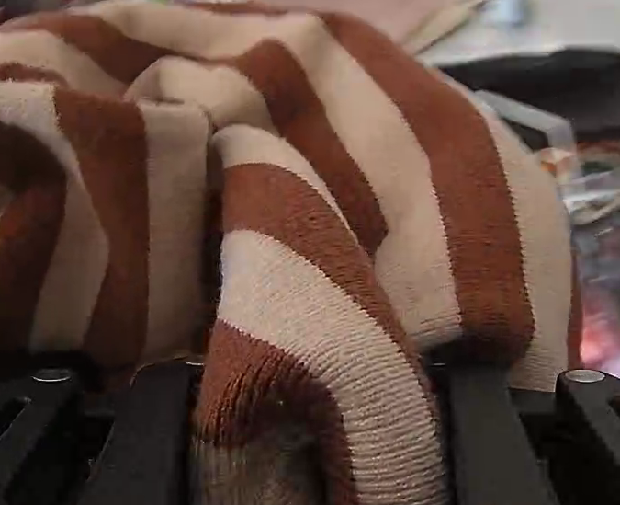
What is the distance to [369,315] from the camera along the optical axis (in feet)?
0.267

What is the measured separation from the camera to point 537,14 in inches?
27.73

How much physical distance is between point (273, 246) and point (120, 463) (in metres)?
0.033

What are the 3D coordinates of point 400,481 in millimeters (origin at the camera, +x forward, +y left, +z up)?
(78, -10, -27)

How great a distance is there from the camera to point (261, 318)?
8.2cm

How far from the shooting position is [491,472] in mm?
68

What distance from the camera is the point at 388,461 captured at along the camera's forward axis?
0.078m

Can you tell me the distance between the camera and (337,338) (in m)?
0.079

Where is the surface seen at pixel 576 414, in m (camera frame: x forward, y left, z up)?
(0.080, -0.033, -0.021)

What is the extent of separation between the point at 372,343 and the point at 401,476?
0.65 inches

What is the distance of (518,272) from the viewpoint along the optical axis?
93 millimetres

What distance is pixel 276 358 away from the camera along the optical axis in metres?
0.079

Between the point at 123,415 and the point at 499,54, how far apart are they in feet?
2.084

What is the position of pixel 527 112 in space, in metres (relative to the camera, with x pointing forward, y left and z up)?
(0.617, -0.205, 0.128)

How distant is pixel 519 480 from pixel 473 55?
634 millimetres

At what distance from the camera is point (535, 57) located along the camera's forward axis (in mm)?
639

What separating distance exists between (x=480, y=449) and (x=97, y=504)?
4.0 centimetres
